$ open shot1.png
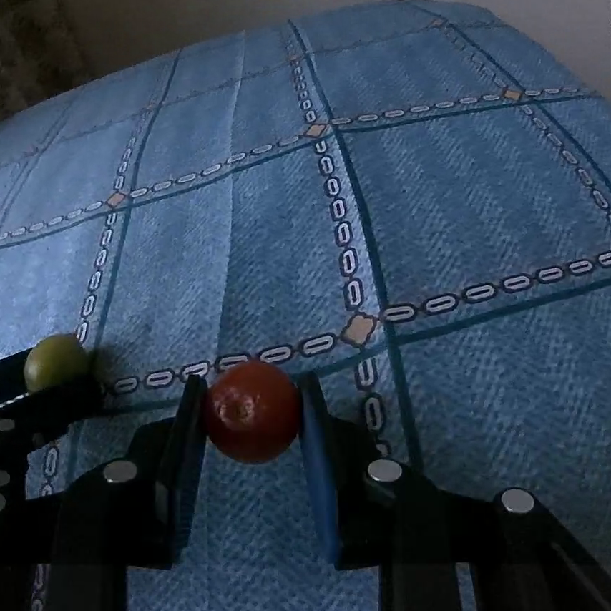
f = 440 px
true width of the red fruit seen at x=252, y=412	2.7 cm
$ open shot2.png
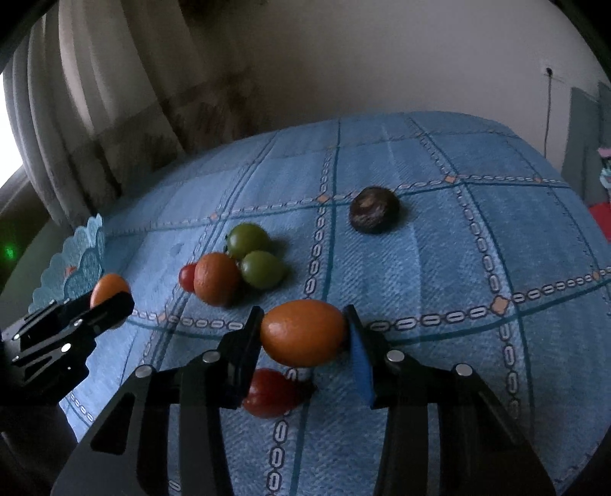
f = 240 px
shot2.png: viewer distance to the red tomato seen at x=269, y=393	9.7 cm
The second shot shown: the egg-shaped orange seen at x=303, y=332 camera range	9.5 cm
